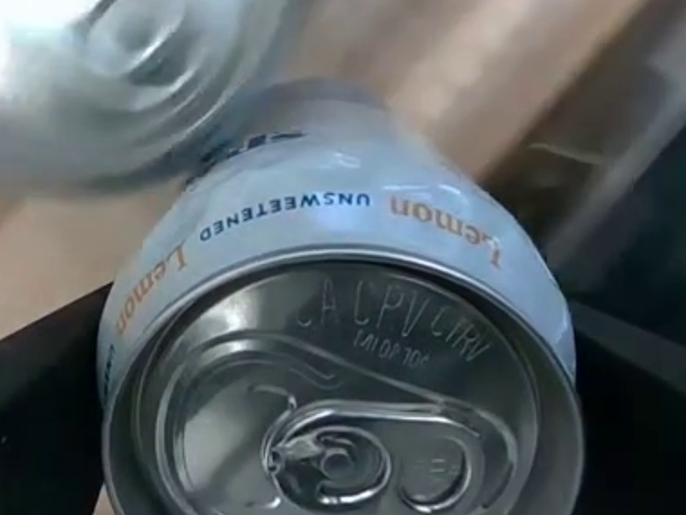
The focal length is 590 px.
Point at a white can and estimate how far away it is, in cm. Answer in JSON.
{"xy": [340, 362], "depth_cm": 7.0}
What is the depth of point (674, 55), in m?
0.255
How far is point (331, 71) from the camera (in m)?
0.219
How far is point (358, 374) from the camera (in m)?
0.071
